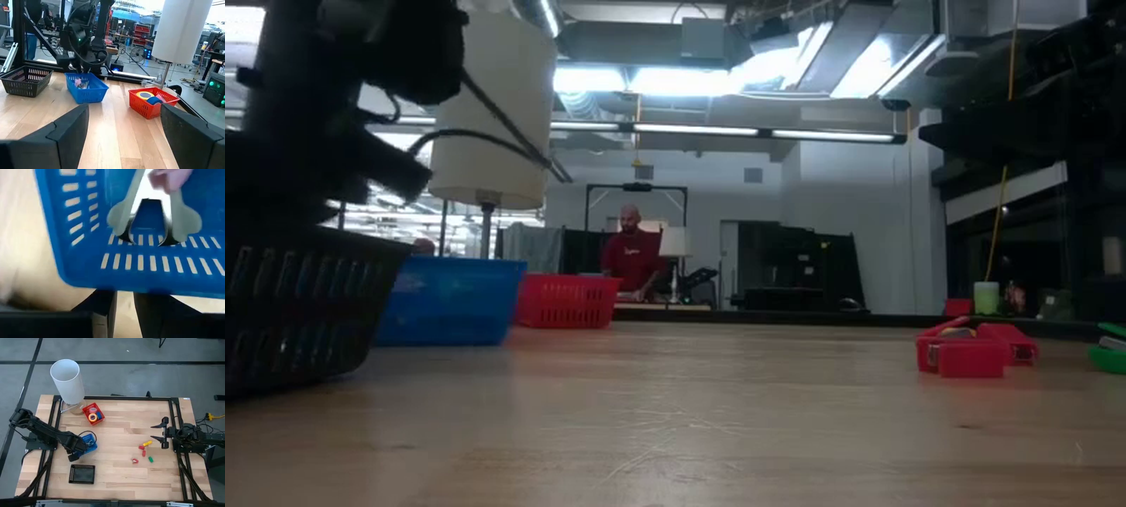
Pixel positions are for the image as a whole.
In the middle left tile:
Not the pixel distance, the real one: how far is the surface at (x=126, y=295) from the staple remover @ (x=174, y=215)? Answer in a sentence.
The estimated distance from the staple remover @ (x=174, y=215) to the surface at (x=126, y=295) is 9.1 cm.
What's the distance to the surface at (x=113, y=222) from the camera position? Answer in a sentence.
The range from the camera to the surface at (x=113, y=222) is 11.7 cm.
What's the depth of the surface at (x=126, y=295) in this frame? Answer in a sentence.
The camera is separated from the surface at (x=126, y=295) by 15.6 cm.
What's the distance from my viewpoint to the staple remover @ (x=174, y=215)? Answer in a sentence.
Measured from the camera, the staple remover @ (x=174, y=215) is 10.1 cm away.
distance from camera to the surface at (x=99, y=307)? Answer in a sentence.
The distance from the camera to the surface at (x=99, y=307) is 6.0 cm.
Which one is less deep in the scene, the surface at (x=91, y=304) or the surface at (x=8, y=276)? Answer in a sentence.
Between the surface at (x=91, y=304) and the surface at (x=8, y=276), the lens is nearest to the surface at (x=91, y=304).
